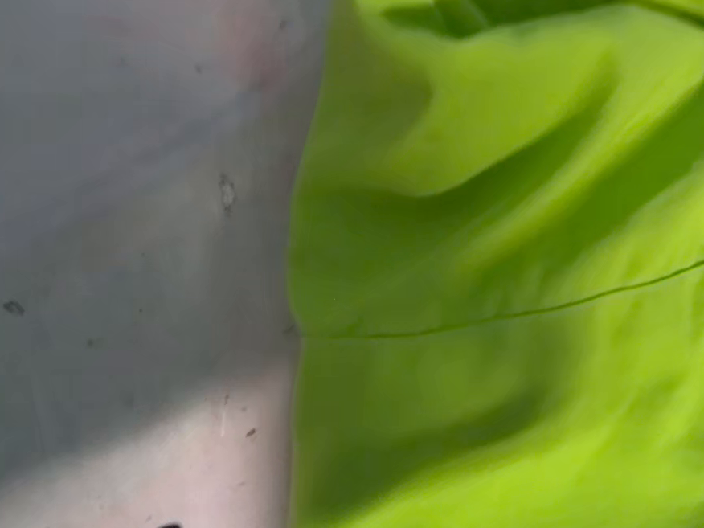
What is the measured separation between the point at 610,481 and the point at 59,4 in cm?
15.9

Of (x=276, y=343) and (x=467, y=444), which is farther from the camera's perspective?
(x=276, y=343)

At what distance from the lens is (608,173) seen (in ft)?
0.390

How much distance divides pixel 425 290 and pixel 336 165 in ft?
0.106

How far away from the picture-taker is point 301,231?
0.125 m

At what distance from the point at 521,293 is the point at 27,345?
10.4cm

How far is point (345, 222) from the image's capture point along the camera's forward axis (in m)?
0.123

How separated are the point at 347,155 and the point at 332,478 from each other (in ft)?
0.213

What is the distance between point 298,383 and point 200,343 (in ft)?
0.081

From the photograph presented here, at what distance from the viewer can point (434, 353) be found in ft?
0.395

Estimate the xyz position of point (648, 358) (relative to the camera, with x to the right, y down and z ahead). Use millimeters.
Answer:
(72, 22, 122)

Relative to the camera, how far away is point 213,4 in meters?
0.129

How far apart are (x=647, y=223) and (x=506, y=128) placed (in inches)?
1.61

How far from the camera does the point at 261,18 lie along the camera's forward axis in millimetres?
132

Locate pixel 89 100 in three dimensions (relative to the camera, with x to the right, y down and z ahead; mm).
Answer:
(-54, -33, 126)

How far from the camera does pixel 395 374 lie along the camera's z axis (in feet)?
0.400

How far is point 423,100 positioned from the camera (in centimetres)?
10.9

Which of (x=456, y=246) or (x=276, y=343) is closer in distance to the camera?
(x=456, y=246)

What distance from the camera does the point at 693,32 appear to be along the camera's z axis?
0.120 meters

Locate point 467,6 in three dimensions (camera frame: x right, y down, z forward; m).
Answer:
(0.026, -0.054, 0.116)
